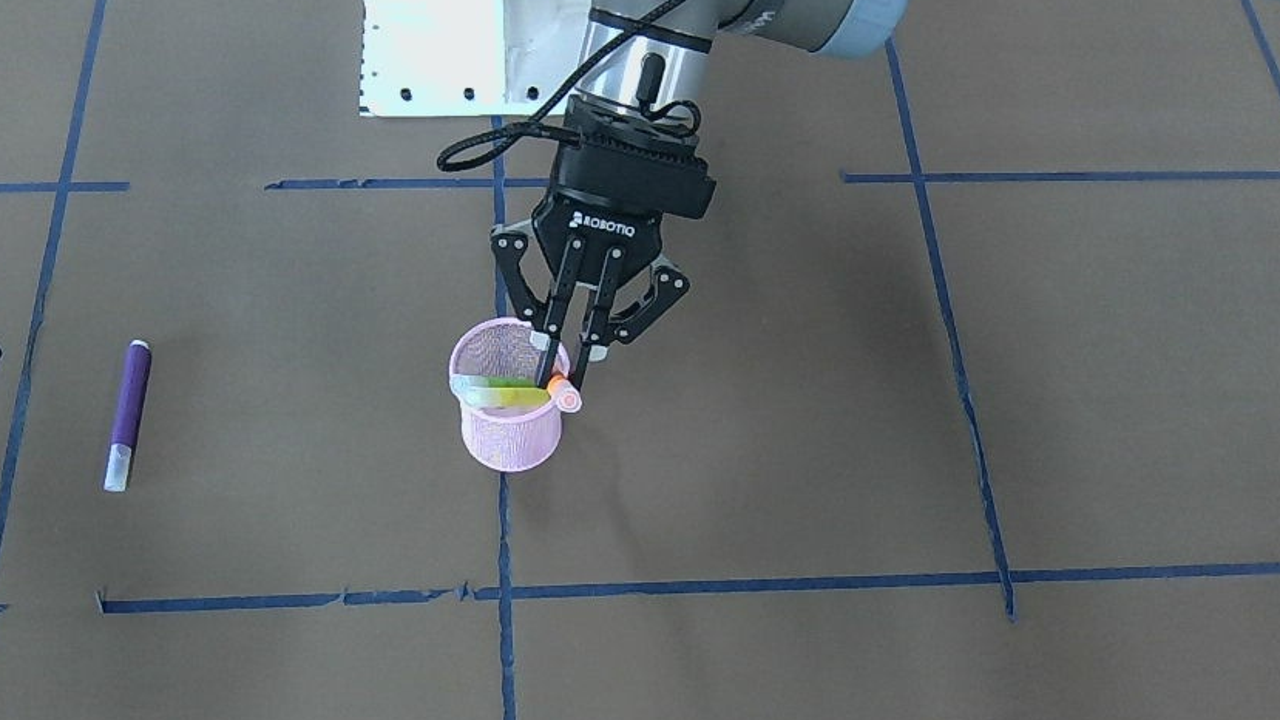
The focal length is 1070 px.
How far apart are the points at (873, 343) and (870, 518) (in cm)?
16.6
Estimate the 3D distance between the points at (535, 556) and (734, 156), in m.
0.45
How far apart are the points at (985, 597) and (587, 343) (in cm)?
40.0
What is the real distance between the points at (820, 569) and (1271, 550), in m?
0.38
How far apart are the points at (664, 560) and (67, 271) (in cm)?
57.6
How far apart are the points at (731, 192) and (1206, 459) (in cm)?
47.8
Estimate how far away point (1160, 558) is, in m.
0.88
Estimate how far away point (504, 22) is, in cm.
98.0
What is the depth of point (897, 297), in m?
0.96
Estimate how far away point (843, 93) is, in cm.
106.1
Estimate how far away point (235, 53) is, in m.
1.05
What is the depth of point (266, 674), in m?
0.80
